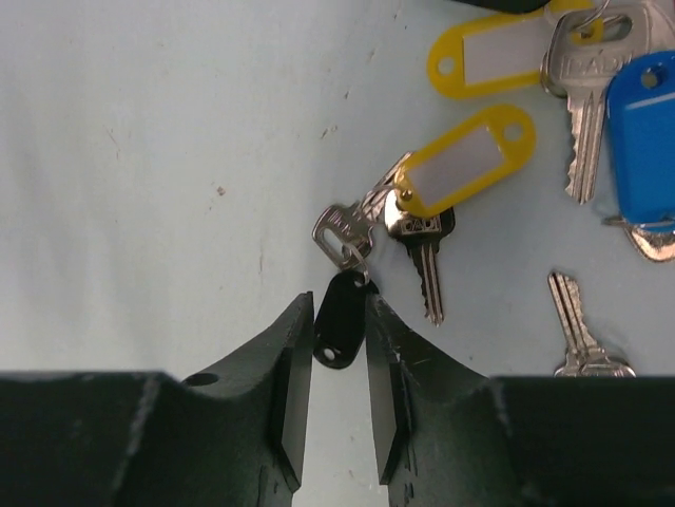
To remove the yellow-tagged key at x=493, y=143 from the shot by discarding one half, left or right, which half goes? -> Right.
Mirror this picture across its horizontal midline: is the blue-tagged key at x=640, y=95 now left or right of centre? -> Right.
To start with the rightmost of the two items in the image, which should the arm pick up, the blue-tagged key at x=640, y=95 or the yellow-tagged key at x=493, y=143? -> The blue-tagged key.
